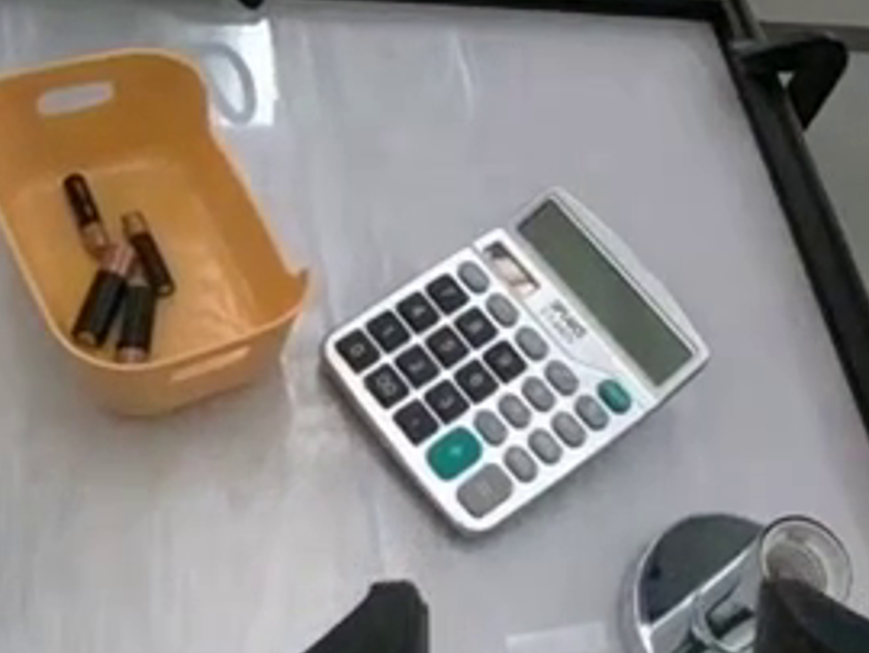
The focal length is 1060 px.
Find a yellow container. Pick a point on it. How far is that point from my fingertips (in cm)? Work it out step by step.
Where the fingertips would meet: at (610, 651), depth ≈ 10.9 cm
Yellow container: at (98, 117), depth ≈ 47.9 cm
Forward = object depth - fingertip depth = 47.9 - 10.9 = 37.0 cm
Right of the fingertips ≈ -19.7 cm
Down from the fingertips ≈ -18.0 cm
Total distance = √(forward² + right² + down²) = √(37.0² + (-19.7)² + (-18.0)²) = 45.6 cm
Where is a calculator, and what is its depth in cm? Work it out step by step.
Location: (526, 349)
Opposite edges: (391, 448), (641, 266)
Size in pixels = √((641 - 391)² + (448 - 266)²) = 309 px
Real size ≈ 14.7 cm
Distance from the camera = focal length × real size / size in pixels = 1060 × 14.7 / 309 = 50.4 cm
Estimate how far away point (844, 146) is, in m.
1.980
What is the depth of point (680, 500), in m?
0.506
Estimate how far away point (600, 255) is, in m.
0.504
